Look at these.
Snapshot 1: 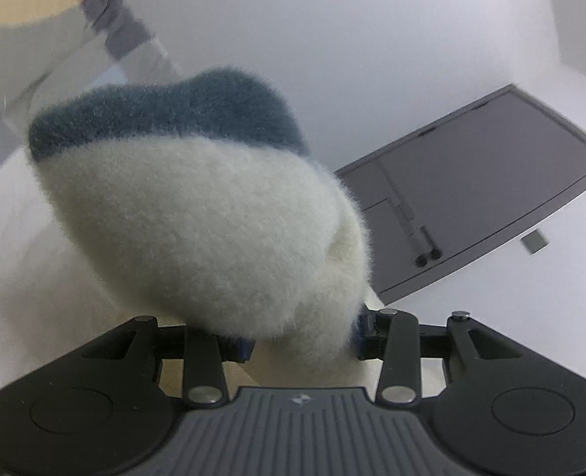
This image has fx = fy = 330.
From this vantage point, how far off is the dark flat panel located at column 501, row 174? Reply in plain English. 127 centimetres.
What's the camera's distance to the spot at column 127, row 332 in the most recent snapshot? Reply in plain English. Around 9 centimetres.
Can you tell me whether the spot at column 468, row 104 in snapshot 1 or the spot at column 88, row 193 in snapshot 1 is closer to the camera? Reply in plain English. That's the spot at column 88, row 193 in snapshot 1.
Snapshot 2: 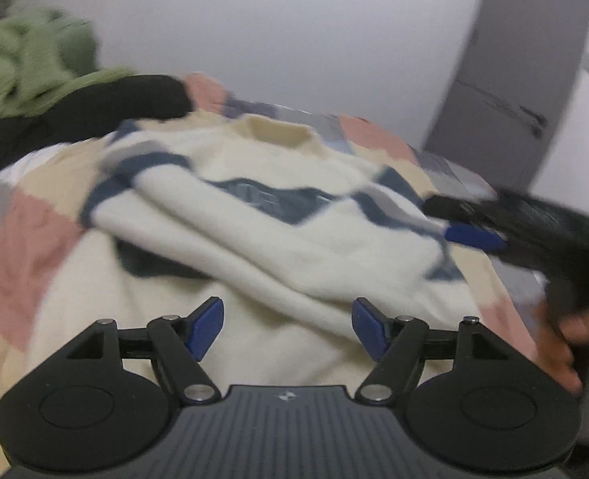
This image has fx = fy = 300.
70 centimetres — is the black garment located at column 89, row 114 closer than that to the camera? Yep.
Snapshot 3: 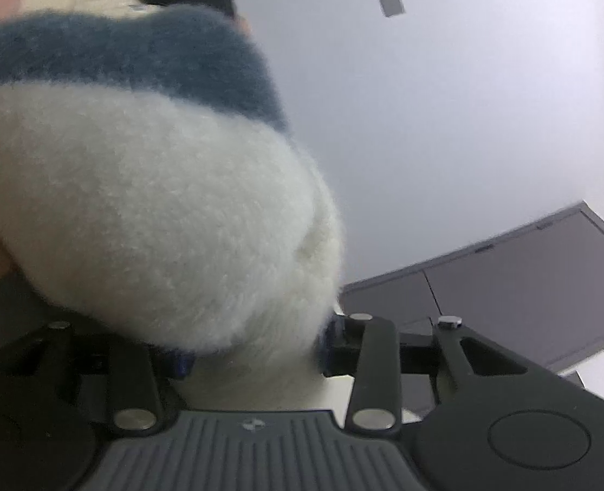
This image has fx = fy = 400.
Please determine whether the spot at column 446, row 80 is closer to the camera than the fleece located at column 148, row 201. Nope.
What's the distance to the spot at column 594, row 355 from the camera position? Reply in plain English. The depth is 123 centimetres.
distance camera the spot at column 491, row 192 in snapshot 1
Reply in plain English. That's 125 centimetres.
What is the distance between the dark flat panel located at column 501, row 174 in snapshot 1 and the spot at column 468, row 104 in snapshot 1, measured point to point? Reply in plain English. The distance is about 62 centimetres.
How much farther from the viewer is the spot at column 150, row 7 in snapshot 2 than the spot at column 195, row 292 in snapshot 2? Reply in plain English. Roughly 90 centimetres farther from the camera.
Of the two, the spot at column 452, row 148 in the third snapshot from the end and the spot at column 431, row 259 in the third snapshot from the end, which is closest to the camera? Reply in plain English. The spot at column 431, row 259 in the third snapshot from the end is in front.
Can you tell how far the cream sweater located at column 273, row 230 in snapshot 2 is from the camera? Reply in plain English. It's roughly 25 centimetres from the lens.
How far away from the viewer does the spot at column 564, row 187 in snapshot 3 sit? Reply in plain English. 190 centimetres from the camera.
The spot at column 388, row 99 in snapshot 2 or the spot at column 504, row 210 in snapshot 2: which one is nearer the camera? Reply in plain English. Going with the spot at column 504, row 210 in snapshot 2.
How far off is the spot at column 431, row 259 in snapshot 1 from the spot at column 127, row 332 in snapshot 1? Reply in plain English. They're about 130 centimetres apart.
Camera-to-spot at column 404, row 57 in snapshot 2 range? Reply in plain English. Depth: 147 centimetres.
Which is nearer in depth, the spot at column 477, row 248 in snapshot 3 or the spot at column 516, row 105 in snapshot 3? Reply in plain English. Closer: the spot at column 516, row 105 in snapshot 3
